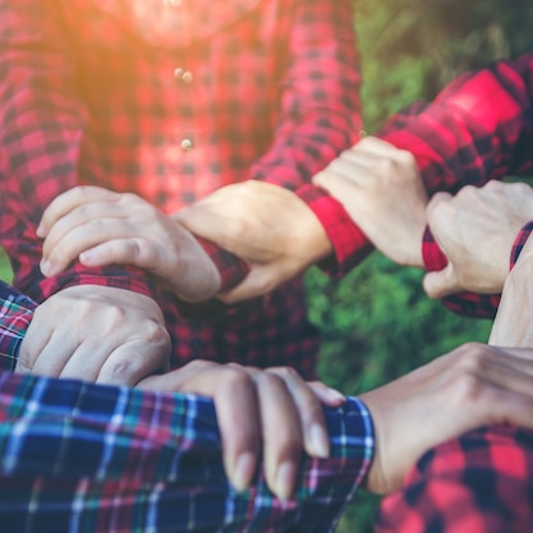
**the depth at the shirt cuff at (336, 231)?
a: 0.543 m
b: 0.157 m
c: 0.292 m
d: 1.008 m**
d

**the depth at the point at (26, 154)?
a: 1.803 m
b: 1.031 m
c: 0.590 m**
b

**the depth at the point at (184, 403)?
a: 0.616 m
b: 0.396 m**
a

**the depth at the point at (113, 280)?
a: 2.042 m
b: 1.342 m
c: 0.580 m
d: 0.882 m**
d

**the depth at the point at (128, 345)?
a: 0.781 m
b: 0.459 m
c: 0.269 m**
a

